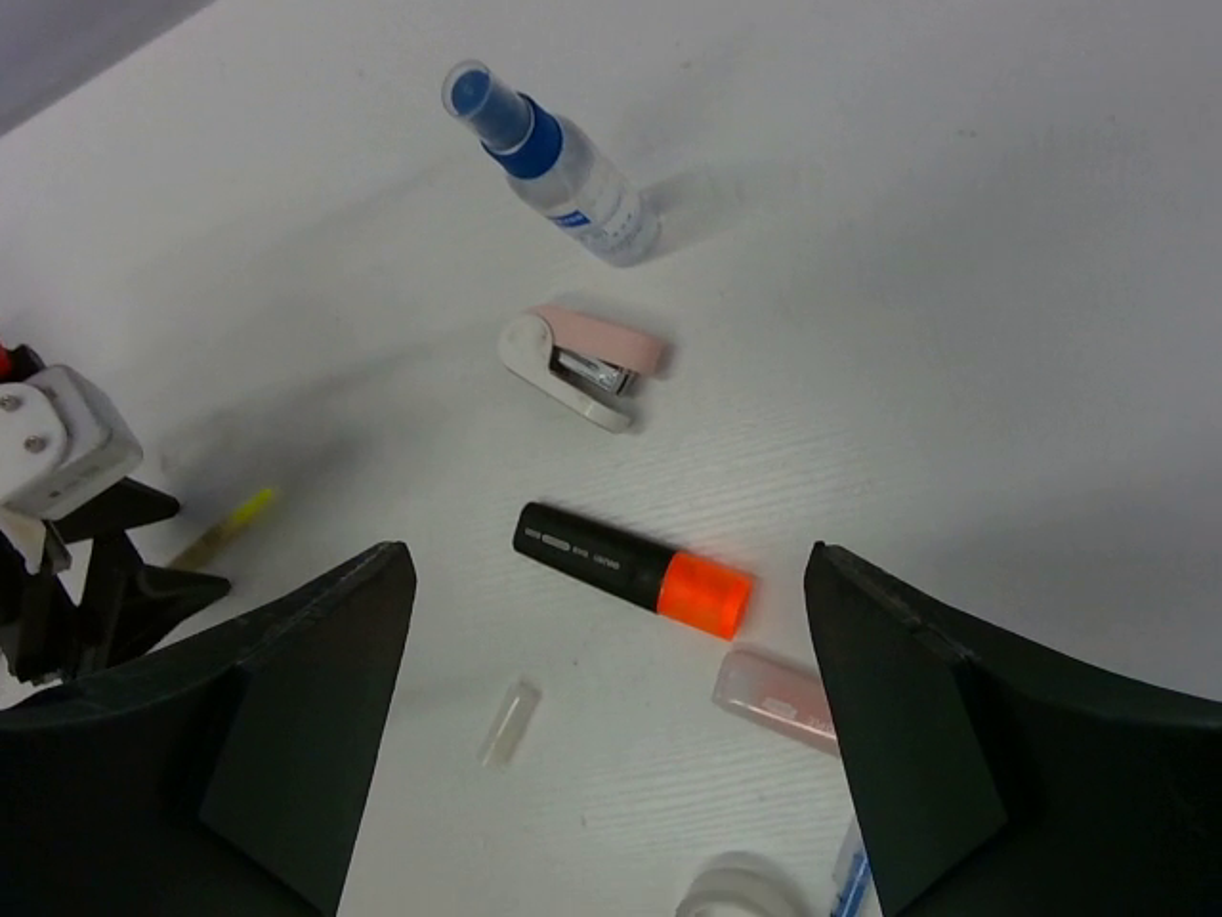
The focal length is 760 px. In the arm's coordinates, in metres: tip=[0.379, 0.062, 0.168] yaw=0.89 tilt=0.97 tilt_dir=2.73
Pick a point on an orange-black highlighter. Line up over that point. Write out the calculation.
Orange-black highlighter: pixel (631, 570)
Where the gripper would land: (761, 533)
Error right in the image ≈ -0.051 m
Error up in the image ≈ -0.015 m
Image right, in the arm's axes = (cos(yaw), sin(yaw)) = (cos(0.89), sin(0.89)) = (0.629, 0.777)
Image up, in the arm's axes = (-sin(yaw), cos(yaw)) = (-0.777, 0.629)
Move = error right · image right + error up · image up = -0.051 · (0.629, 0.777) + (-0.015) · (-0.777, 0.629) = (-0.020, -0.049) m
Target = tip + move = (0.379, 0.062) + (-0.020, -0.049) = (0.359, 0.013) m
Length of the move = √((-0.020)² + (-0.049)²) = 0.053 m
Lined up before the move (within 0.02 m)? 0.053 ≥ 0.02, so no
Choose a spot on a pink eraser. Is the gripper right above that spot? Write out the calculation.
Pink eraser: pixel (779, 698)
Where the gripper would land: (761, 533)
Error right in the image ≈ 0.008 m
Error up in the image ≈ -0.063 m
Image right, in the arm's axes = (cos(yaw), sin(yaw)) = (cos(0.89), sin(0.89)) = (0.629, 0.777)
Image up, in the arm's axes = (-sin(yaw), cos(yaw)) = (-0.777, 0.629)
Move = error right · image right + error up · image up = 0.008 · (0.629, 0.777) + (-0.063) · (-0.777, 0.629) = (0.054, -0.033) m
Target = tip + move = (0.379, 0.062) + (0.054, -0.033) = (0.433, 0.029) m
Length of the move = √(0.054² + (-0.033)²) = 0.063 m
Lined up (within 0.02 m)? 0.063 ≥ 0.02, so no
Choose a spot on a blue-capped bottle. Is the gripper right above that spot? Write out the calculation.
Blue-capped bottle: pixel (556, 169)
Where the gripper would land: (761, 533)
Error right in the image ≈ -0.048 m
Error up in the image ≈ 0.122 m
Image right, in the arm's axes = (cos(yaw), sin(yaw)) = (cos(0.89), sin(0.89)) = (0.629, 0.777)
Image up, in the arm's axes = (-sin(yaw), cos(yaw)) = (-0.777, 0.629)
Move = error right · image right + error up · image up = -0.048 · (0.629, 0.777) + 0.122 · (-0.777, 0.629) = (-0.125, 0.039) m
Target = tip + move = (0.379, 0.062) + (-0.125, 0.039) = (0.254, 0.101) m
Length of the move = √((-0.125)² + 0.039²) = 0.131 m
Lined up (within 0.02 m)? 0.131 ≥ 0.02, so no
